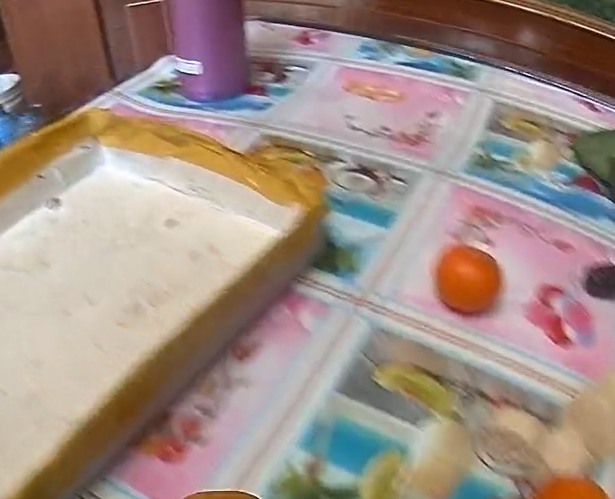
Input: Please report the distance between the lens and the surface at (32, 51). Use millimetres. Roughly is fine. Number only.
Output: 1493
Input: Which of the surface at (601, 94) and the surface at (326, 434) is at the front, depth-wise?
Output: surface at (326, 434)
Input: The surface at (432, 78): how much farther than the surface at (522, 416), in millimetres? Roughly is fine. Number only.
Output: 290
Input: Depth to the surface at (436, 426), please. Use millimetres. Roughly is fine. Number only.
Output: 218
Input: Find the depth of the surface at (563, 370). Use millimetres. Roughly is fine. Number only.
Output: 245
